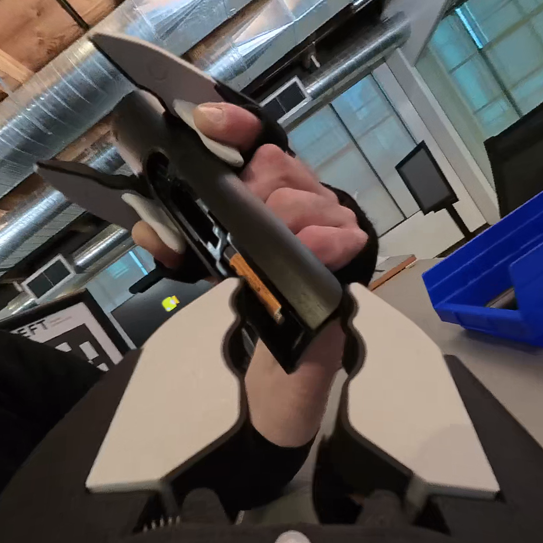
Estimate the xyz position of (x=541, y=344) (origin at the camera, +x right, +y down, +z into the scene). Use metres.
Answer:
(0.274, 0.075, 0.332)

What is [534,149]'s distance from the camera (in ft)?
3.92

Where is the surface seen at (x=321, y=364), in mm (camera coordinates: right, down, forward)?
(37, 68, 243)

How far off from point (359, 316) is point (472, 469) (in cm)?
5.2

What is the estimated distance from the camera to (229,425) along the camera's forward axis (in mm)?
70

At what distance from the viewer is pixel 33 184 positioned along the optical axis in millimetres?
3624

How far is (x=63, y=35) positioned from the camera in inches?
115.21

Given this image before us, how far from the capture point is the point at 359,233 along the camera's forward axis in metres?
0.19

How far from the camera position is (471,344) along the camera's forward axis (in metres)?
0.44

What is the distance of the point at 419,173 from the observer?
5.954 ft

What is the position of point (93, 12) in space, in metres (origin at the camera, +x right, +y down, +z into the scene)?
(-1.277, -1.860, 2.911)

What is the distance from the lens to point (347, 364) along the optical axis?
102 mm

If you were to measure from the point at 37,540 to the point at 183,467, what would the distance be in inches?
0.89

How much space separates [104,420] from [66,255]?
5.35m

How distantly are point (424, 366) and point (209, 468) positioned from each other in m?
0.06

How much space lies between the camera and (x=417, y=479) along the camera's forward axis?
58 millimetres
